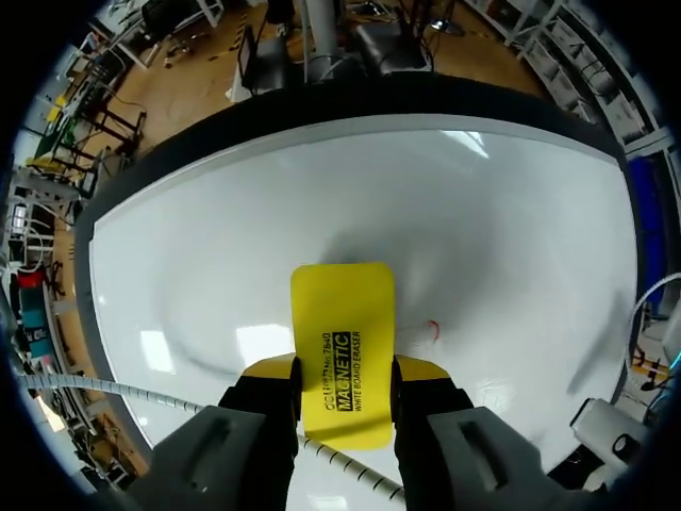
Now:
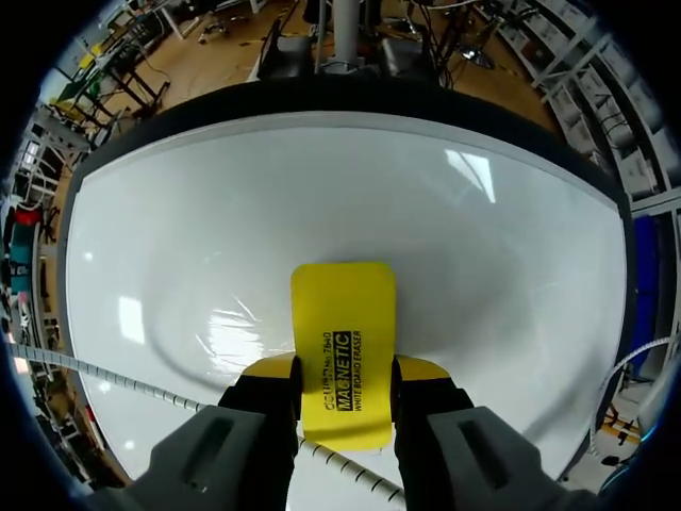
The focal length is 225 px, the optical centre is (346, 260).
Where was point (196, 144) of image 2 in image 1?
[258, 158]
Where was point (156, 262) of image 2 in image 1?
[246, 295]
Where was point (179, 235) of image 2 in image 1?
[273, 261]
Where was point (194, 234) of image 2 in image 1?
[295, 256]
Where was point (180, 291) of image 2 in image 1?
[290, 319]
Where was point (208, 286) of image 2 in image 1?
hidden
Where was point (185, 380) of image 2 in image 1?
hidden
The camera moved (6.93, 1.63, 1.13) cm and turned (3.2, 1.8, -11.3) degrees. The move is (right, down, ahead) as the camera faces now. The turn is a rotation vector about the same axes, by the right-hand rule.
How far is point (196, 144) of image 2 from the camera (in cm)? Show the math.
Same point in image 1: (258, 158)
Lens distortion: too large to triangulate
Depth ≈ 13.5 cm
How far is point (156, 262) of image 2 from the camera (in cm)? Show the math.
Same point in image 1: (246, 295)
Lens distortion: too large to triangulate
Depth ≈ 12.8 cm
